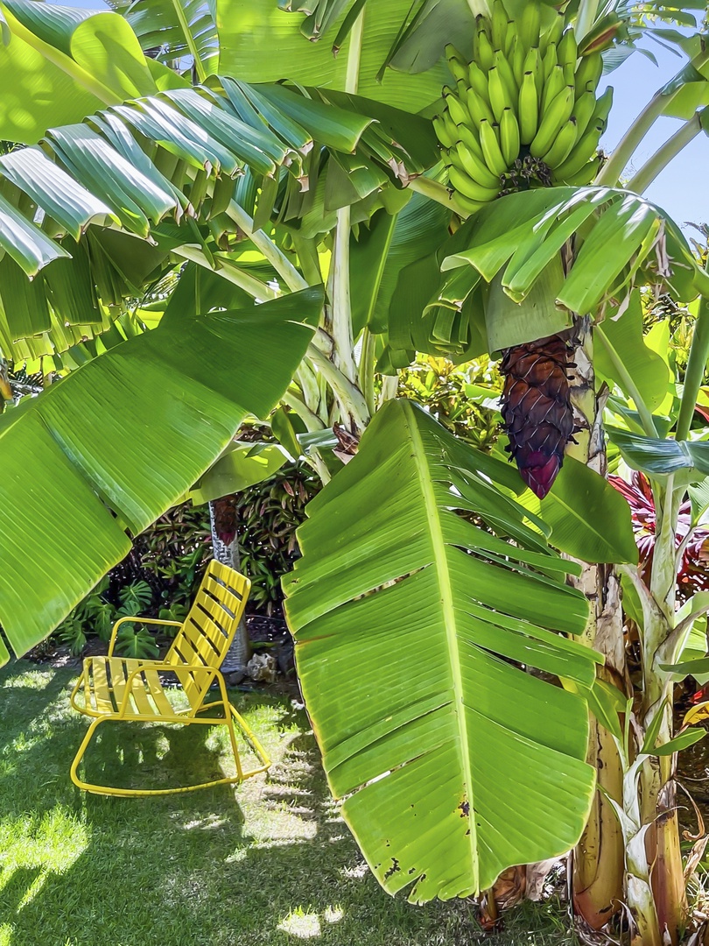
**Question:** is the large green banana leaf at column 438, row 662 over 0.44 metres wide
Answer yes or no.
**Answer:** yes

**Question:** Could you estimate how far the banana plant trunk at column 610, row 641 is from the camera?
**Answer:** 2.48 metres

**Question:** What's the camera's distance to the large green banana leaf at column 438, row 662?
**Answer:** 1.81 metres

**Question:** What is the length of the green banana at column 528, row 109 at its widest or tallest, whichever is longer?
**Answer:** 0.17 metres

